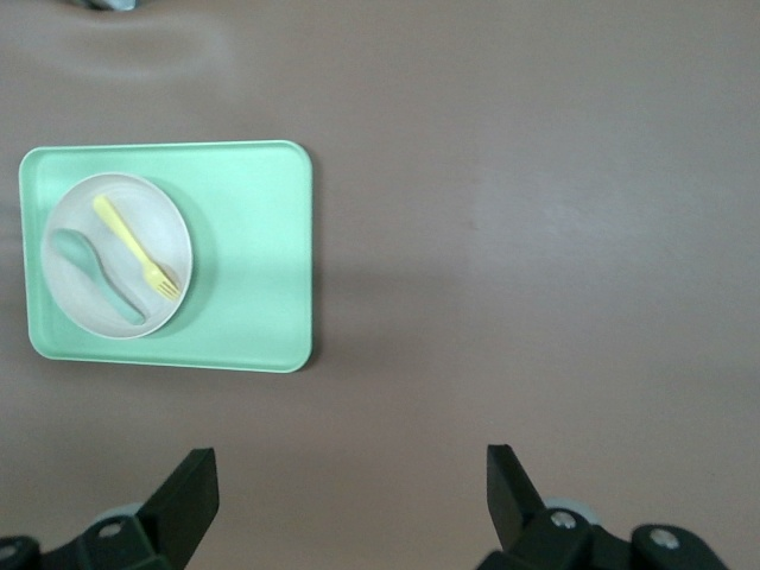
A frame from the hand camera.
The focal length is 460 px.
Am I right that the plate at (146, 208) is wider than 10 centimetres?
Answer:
yes
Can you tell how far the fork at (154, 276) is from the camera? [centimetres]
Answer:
about 54.5 centimetres
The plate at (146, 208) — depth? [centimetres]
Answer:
about 54.9 centimetres
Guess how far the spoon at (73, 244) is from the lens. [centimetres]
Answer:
about 54.8 centimetres
